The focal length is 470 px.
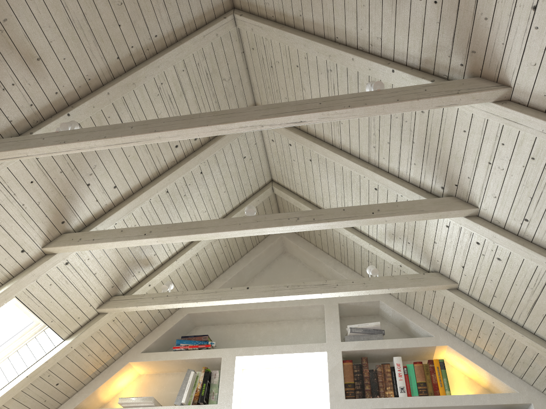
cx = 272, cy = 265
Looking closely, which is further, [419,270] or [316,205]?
[316,205]

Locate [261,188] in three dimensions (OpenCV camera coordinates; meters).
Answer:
(-0.08, -0.54, 3.31)

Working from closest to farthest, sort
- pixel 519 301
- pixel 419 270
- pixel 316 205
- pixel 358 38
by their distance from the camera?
1. pixel 358 38
2. pixel 519 301
3. pixel 419 270
4. pixel 316 205

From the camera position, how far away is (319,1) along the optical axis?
6.44 ft

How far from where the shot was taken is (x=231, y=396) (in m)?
2.95

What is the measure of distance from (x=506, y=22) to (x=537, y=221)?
799 mm

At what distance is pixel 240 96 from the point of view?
2730mm

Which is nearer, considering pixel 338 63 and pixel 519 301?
pixel 338 63

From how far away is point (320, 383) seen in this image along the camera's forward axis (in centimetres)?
320

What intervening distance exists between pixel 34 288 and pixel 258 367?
1.50 metres

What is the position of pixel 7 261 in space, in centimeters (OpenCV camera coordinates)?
(-129, -2, 228)

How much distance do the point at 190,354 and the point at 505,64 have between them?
245cm

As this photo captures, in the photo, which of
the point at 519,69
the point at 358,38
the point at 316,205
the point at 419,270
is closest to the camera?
the point at 519,69

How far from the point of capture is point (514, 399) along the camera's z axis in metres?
2.66

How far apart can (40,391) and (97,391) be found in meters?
0.36

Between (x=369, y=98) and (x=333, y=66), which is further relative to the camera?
(x=333, y=66)

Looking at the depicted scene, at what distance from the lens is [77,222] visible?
2.43 m

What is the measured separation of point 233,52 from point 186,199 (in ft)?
2.90

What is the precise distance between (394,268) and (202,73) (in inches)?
62.8

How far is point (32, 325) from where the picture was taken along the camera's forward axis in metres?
2.84

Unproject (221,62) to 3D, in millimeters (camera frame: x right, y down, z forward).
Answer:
(-276, -1091, 2513)

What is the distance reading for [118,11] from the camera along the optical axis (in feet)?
6.61

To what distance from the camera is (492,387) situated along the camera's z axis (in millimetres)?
2854
